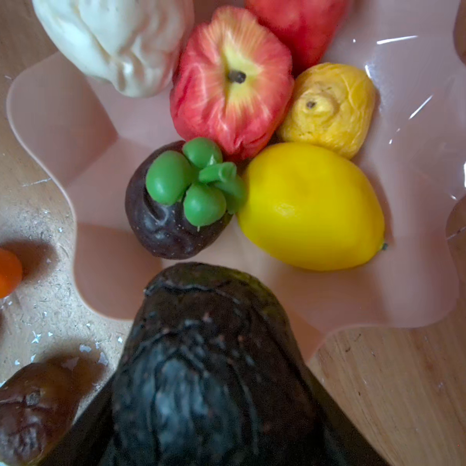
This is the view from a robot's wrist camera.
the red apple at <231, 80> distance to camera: 12.7 cm
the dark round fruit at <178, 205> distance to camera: 12.5 cm
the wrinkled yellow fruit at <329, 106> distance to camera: 13.7 cm
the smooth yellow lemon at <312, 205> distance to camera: 12.8 cm
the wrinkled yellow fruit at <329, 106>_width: 4.5 cm
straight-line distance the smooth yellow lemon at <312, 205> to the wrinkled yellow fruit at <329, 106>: 5.1 cm
